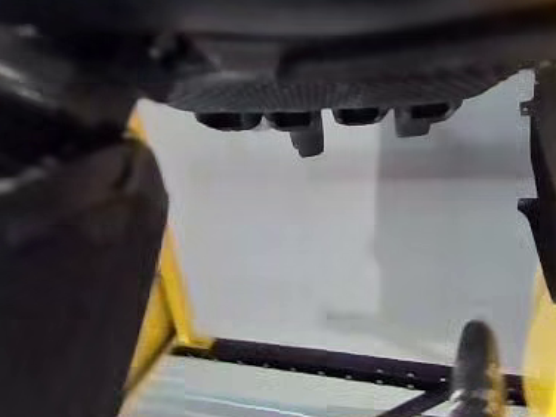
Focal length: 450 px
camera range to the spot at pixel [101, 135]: 0.060 m
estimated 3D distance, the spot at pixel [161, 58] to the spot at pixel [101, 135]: 0.013 m
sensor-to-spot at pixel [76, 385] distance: 0.062 m
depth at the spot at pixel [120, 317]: 0.065 m
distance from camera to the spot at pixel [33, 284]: 0.053 m
